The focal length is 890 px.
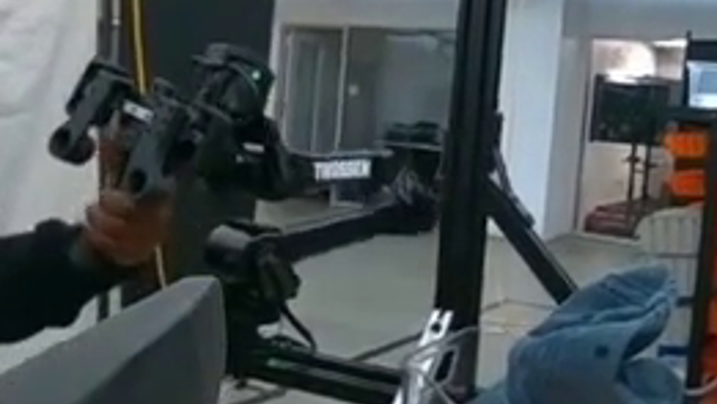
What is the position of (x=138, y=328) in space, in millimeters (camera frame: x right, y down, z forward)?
(-21, 12, 89)

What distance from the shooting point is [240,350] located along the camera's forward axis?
96.6 cm

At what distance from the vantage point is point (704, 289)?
8.745 feet

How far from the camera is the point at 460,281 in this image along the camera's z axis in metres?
0.830

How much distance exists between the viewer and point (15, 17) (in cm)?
253.1

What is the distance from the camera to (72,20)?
2.713 meters

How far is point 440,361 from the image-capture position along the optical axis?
814 millimetres

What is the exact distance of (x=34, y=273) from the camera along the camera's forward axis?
813 millimetres

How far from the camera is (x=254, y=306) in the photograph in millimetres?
954

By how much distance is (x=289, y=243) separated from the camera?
0.941 meters
